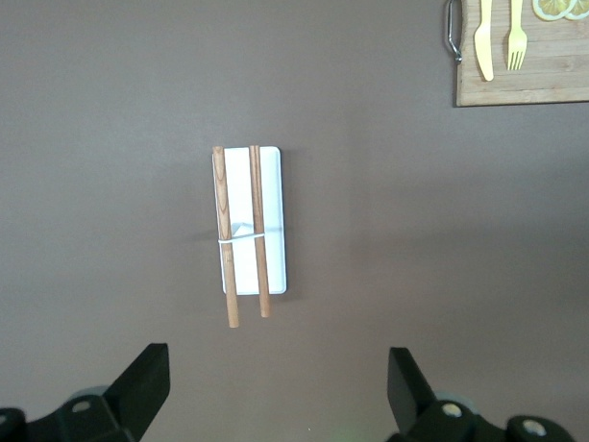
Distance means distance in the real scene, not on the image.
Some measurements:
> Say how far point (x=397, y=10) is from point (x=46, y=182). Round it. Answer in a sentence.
The actual distance between point (x=397, y=10) and point (x=46, y=182) is close to 61 cm.
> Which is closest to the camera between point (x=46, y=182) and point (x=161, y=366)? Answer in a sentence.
Looking at point (x=46, y=182) and point (x=161, y=366), what sits nearer the lens is point (x=161, y=366).
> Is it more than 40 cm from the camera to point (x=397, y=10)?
yes
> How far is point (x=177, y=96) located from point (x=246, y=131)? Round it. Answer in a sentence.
The straight-line distance between point (x=177, y=96) and point (x=246, y=131) is 12 cm.
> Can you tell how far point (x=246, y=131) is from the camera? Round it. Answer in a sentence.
From the lens, point (x=246, y=131) is about 59 cm away.
